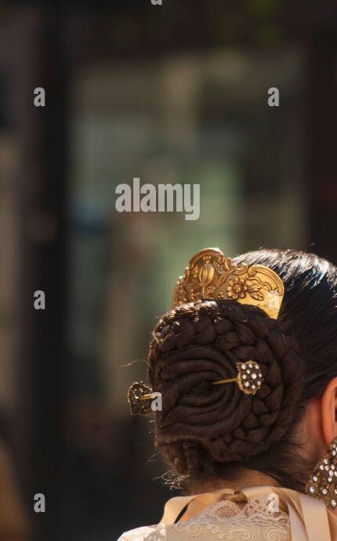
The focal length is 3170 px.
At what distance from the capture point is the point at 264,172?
16497 mm

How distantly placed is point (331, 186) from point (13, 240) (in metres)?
2.78

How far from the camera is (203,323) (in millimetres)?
4048

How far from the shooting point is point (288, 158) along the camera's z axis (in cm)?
1618

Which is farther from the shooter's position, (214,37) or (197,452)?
(214,37)

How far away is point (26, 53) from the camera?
1689 centimetres

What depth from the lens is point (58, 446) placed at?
16.1 metres

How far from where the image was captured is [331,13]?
1490 centimetres

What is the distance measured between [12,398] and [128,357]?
30.4 inches

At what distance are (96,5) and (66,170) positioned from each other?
0.86 metres

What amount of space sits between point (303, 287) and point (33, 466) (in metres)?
11.9

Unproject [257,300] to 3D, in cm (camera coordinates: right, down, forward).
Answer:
(11, 4, 406)

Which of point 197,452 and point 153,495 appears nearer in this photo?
point 197,452

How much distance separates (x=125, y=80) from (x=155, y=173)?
0.55 meters

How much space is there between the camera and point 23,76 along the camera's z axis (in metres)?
16.9

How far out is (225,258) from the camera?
4.19 metres

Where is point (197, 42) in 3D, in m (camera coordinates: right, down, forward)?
(0.15, -1.18, 16.44)

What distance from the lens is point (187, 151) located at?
17.5m

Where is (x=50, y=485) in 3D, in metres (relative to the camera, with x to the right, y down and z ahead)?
(-0.58, 1.06, 15.60)

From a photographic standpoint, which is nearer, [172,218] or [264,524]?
[264,524]

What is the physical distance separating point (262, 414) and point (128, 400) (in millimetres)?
486
